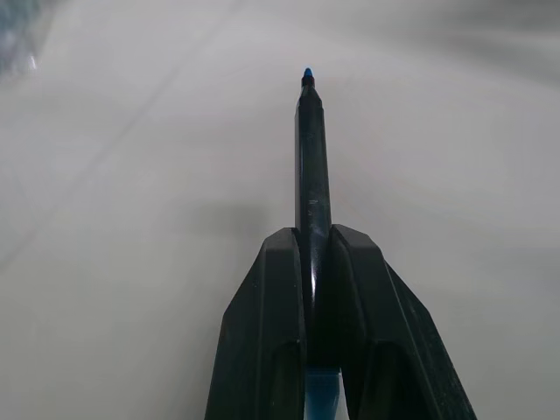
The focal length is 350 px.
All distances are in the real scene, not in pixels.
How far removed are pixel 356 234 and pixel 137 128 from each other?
17.6cm

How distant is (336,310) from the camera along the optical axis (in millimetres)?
75

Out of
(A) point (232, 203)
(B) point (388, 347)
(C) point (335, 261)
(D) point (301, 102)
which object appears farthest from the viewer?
(A) point (232, 203)

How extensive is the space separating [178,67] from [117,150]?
0.08 meters

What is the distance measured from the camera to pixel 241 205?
0.532 ft

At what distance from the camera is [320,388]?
75mm

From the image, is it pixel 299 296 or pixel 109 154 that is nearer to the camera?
pixel 299 296

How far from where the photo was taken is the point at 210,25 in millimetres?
257

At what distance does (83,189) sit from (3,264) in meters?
0.05

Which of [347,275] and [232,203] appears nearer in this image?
[347,275]

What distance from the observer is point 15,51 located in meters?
0.26

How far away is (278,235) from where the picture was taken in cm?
8.4

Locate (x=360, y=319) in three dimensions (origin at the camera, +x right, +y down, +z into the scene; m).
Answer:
(0.014, 0.019, 0.061)

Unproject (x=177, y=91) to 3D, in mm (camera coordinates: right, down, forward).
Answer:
(-67, -78, 223)

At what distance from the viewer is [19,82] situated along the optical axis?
0.859ft

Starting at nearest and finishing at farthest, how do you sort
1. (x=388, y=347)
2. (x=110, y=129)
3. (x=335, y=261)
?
(x=388, y=347) < (x=335, y=261) < (x=110, y=129)

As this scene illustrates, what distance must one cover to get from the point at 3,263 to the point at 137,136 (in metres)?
0.10

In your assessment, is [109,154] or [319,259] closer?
[319,259]

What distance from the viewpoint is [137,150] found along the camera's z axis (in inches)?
7.91

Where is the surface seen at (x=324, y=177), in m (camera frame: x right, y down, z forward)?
(0.012, -0.010, 0.097)

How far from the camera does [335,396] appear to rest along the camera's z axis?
7.5 centimetres

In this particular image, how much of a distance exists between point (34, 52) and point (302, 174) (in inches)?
11.59

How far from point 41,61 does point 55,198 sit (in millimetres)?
153
